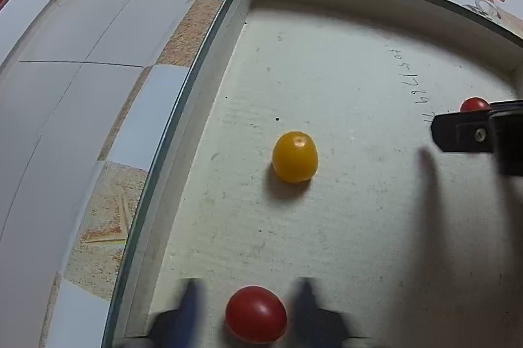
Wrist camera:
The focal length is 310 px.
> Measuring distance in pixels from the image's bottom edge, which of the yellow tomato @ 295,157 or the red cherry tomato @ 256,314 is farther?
the yellow tomato
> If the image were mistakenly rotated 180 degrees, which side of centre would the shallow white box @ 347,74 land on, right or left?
left
